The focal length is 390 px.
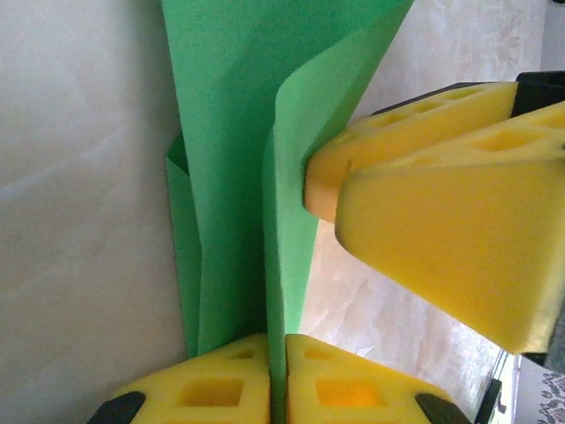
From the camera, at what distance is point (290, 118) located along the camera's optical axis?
0.084 meters

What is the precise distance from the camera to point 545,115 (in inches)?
2.93

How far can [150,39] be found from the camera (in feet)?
0.220

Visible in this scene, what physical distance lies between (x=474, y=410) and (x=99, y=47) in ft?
1.420

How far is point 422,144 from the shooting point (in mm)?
100

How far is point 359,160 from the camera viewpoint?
0.311 ft

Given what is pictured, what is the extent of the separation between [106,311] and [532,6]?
0.444 m

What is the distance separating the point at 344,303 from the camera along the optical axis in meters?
0.135

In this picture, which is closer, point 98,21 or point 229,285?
point 98,21

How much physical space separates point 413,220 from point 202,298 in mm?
44

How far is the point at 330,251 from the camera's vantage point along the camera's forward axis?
0.124 m

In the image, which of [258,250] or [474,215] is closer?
[474,215]

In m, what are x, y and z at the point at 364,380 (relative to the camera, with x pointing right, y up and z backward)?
(0.015, -0.030, -0.070)

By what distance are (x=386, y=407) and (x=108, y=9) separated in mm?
76

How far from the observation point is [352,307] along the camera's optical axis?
14.1cm

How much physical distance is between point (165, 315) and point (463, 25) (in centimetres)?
21.0

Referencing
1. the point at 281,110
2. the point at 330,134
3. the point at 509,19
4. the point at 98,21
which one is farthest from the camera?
the point at 509,19

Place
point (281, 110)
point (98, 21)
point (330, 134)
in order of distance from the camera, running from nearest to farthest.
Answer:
point (98, 21), point (281, 110), point (330, 134)

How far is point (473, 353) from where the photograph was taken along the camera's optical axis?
33.2cm

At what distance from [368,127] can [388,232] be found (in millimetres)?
45

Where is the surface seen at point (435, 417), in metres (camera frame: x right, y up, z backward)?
(0.023, -0.030, -0.057)

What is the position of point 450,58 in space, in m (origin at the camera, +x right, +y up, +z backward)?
(0.084, 0.076, -0.194)

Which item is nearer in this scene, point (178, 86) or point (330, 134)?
point (178, 86)
